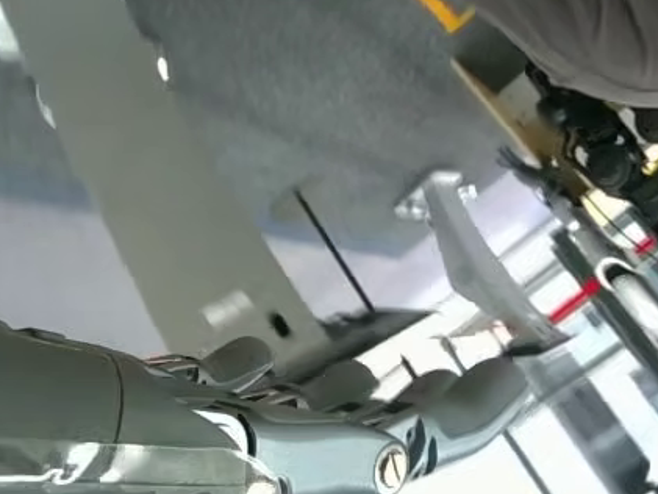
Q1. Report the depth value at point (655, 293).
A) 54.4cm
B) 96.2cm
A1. B

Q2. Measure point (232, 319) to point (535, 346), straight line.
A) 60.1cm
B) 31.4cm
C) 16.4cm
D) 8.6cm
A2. A

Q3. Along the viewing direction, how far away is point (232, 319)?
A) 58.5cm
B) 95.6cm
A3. B

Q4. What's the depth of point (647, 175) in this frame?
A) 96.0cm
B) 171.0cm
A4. A

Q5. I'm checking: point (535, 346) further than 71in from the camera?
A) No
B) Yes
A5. A

